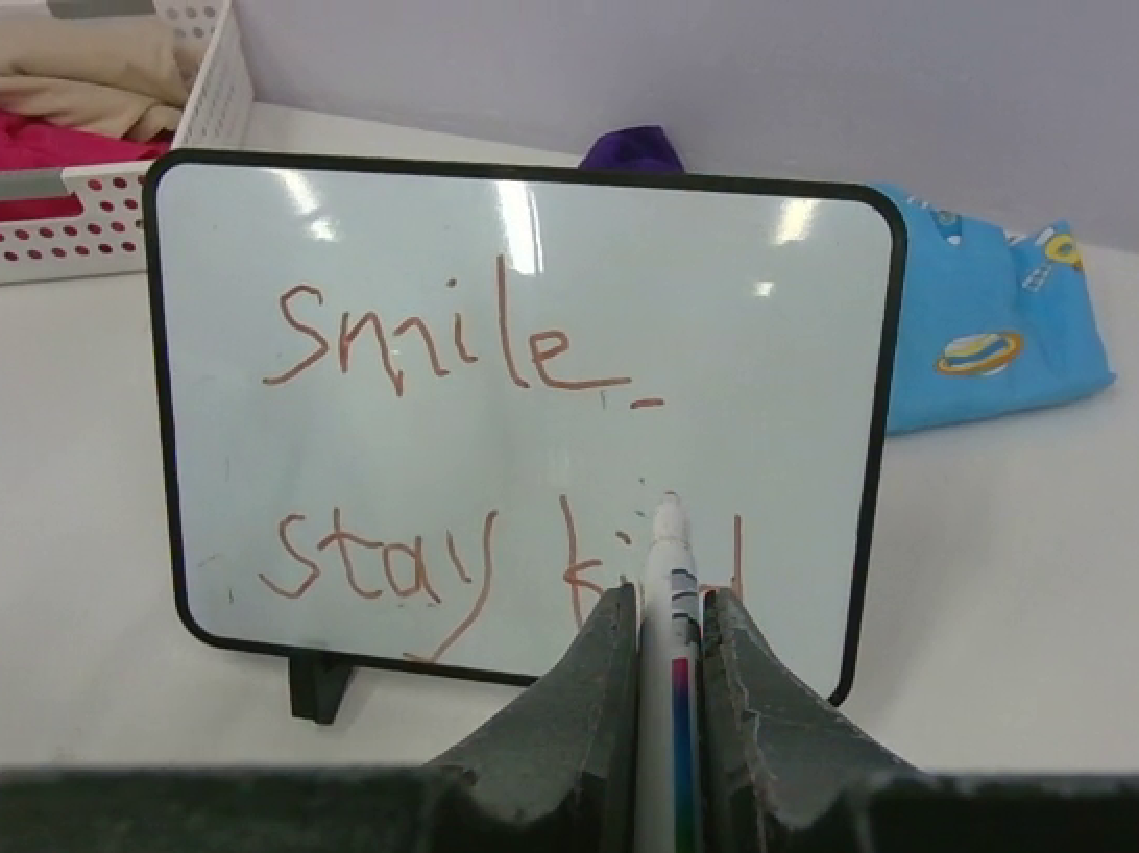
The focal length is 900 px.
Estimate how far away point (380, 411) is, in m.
0.361
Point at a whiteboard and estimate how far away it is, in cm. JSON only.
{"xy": [487, 349], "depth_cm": 34.9}
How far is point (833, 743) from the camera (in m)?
0.084
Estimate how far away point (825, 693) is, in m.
0.369
